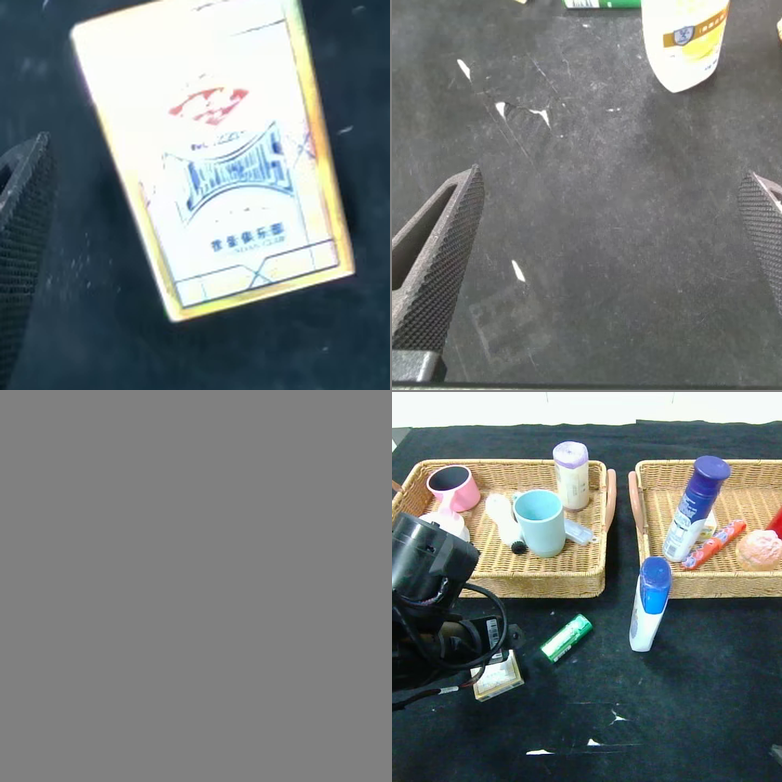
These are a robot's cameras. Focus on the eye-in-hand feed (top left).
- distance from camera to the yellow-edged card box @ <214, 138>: 148 mm.
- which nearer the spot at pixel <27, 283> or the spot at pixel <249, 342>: The spot at pixel <27, 283>.
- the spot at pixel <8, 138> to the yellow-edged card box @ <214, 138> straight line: 66 mm.
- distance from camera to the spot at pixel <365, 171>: 169 mm.
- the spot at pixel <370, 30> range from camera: 154 mm.
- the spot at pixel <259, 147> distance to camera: 149 mm.
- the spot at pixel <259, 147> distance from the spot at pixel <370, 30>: 52 mm.
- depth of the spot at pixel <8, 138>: 162 mm.
